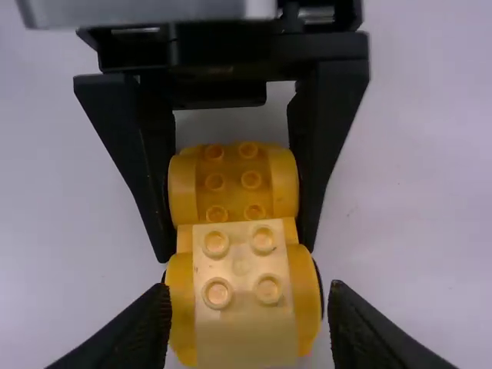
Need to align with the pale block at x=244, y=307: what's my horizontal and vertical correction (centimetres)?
0.2 centimetres left, 0.4 centimetres down

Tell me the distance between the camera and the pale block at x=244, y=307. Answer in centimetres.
9.7 centimetres

